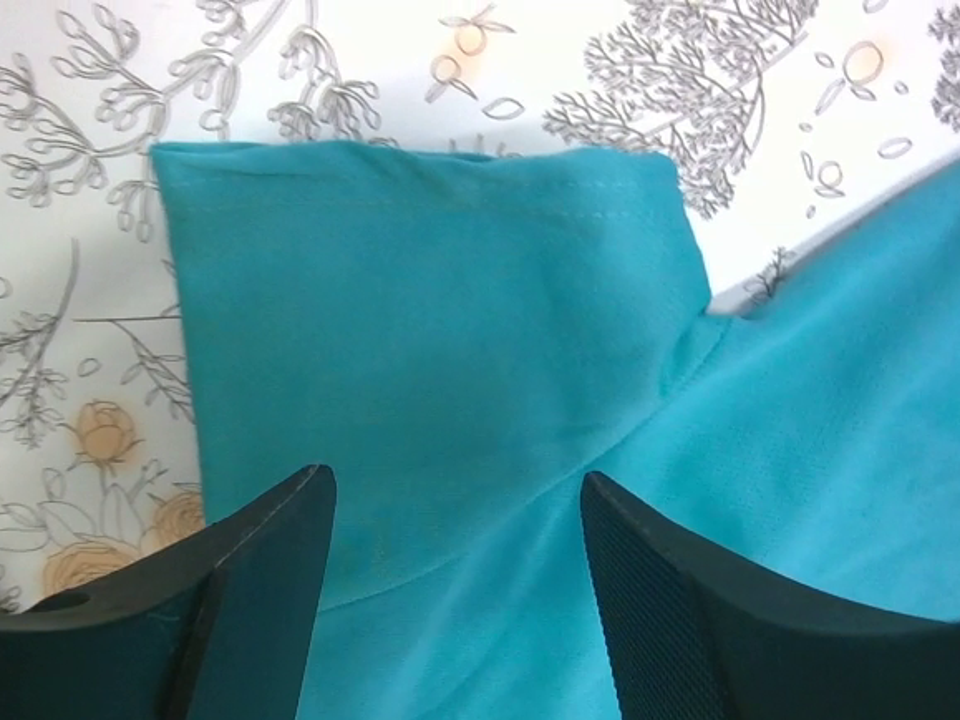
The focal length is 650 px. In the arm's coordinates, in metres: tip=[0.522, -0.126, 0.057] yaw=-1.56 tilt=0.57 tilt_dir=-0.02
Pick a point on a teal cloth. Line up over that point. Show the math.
Teal cloth: pixel (468, 332)
Spot straight below the gripper: (450, 434)
Gap right in the picture ≈ 0.004 m
Gap up in the picture ≈ 0.028 m
Picture right, in the arm's axes = (cos(yaw), sin(yaw)) = (cos(-1.56), sin(-1.56)) = (0.011, -1.000)
Picture up, in the arm's axes = (-sin(yaw), cos(yaw)) = (1.000, 0.011)
Move = gap right × picture right + gap up × picture up = 0.004 × (0.011, -1.000) + 0.028 × (1.000, 0.011) = (0.028, -0.004) m
Goal = tip + move = (0.522, -0.126) + (0.028, -0.004) = (0.550, -0.130) m
Length of the move = √(0.028² + (-0.004)²) = 0.028 m
Lined up already (within 0.02 m)? 0.028 ≥ 0.02, so no
